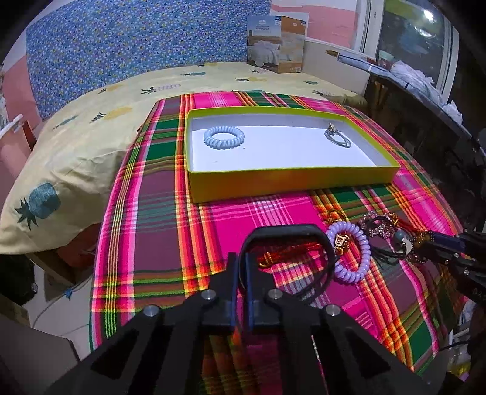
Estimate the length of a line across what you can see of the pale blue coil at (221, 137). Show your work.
True span ~ 5.2 cm
Opposite edges: (203, 137), (244, 137)
Apparent span = 244 - 203 = 41 px
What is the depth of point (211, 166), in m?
0.20
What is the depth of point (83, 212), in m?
0.37
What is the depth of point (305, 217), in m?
0.16
